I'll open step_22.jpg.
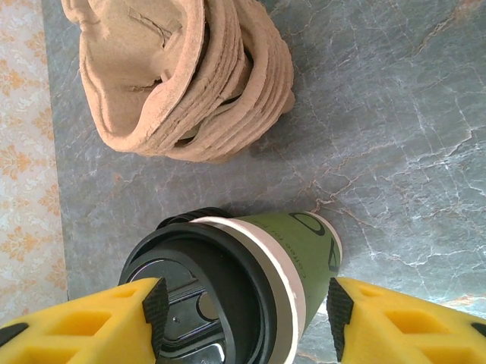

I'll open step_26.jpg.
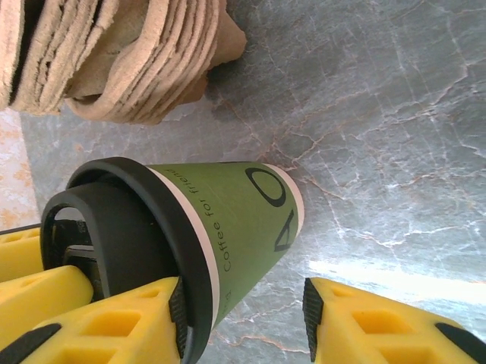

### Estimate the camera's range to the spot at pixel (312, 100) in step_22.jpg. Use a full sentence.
By my estimate, the spot at pixel (312, 100) in step_22.jpg is 229 mm from the camera.

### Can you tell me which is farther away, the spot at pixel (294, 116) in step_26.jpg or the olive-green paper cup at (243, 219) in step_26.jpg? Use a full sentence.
Looking at the spot at pixel (294, 116) in step_26.jpg and the olive-green paper cup at (243, 219) in step_26.jpg, the one further back is the spot at pixel (294, 116) in step_26.jpg.

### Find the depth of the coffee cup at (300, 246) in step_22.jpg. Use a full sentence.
Relative to the camera, the coffee cup at (300, 246) in step_22.jpg sits at a depth of 164 mm.

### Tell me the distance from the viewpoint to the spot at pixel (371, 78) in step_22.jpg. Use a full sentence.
The camera is separated from the spot at pixel (371, 78) in step_22.jpg by 204 mm.

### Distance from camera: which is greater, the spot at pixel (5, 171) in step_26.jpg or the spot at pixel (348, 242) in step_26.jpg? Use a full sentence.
Between the spot at pixel (5, 171) in step_26.jpg and the spot at pixel (348, 242) in step_26.jpg, the greater distance from the camera belongs to the spot at pixel (5, 171) in step_26.jpg.

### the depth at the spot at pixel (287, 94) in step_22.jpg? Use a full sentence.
The distance between the camera and the spot at pixel (287, 94) in step_22.jpg comes out to 179 mm.

